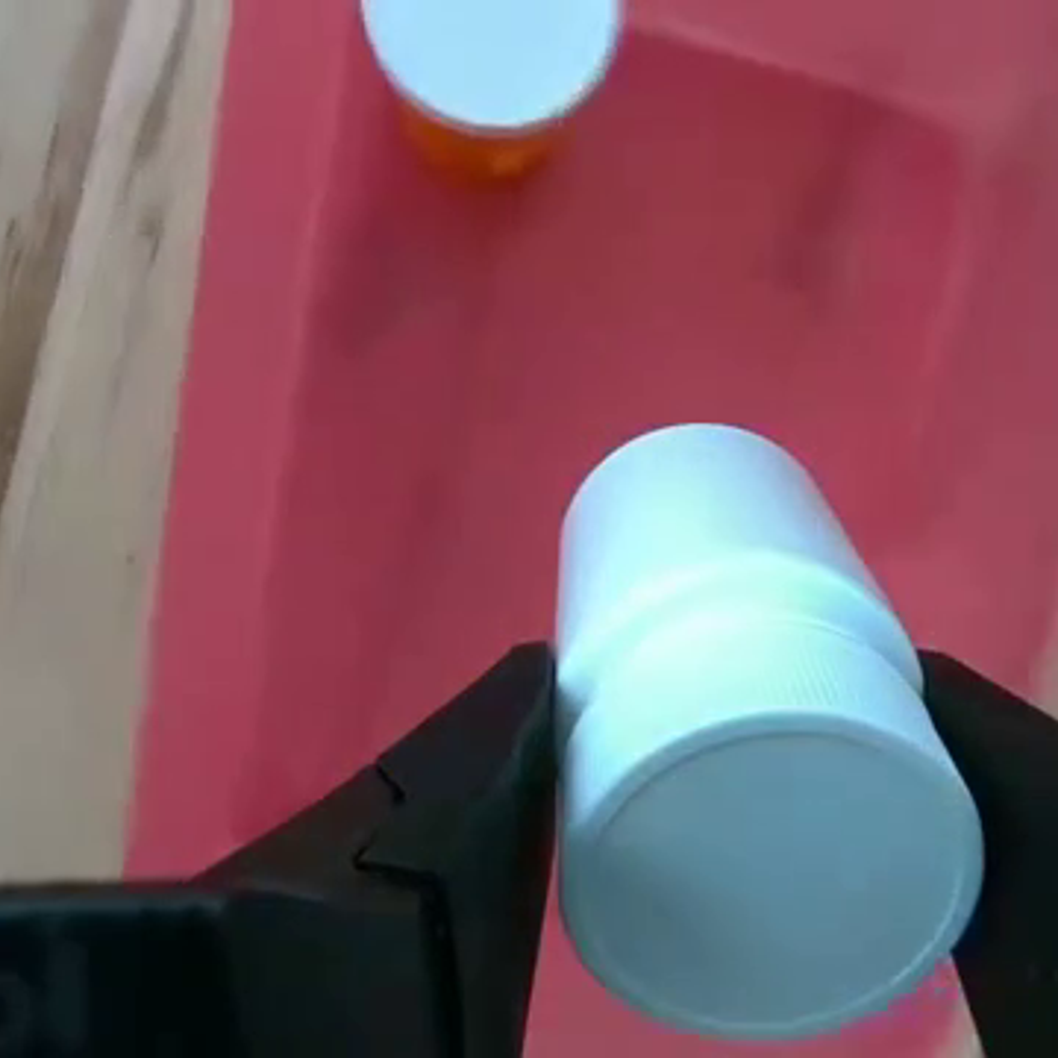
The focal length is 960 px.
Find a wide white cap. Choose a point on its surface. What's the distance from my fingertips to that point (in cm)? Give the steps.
Where the fingertips would meet: pixel (748, 704), depth ~ 11.0 cm
Wide white cap: pixel (492, 63), depth ~ 16.8 cm
Ahead = object depth - fingertip depth = 16.8 - 11.0 = 5.8 cm
Right of the fingertips ~ -4.0 cm
Down from the fingertips ~ -10.3 cm
Distance = sqrt(ahead**2 + right**2 + down**2) = sqrt(5.8**2 + (-4.0)**2 + (-10.3)**2) = 12.5 cm
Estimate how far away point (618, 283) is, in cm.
24.7
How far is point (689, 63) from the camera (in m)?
0.242
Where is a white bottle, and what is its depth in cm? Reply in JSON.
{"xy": [774, 868], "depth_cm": 7.9}
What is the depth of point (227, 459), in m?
0.233
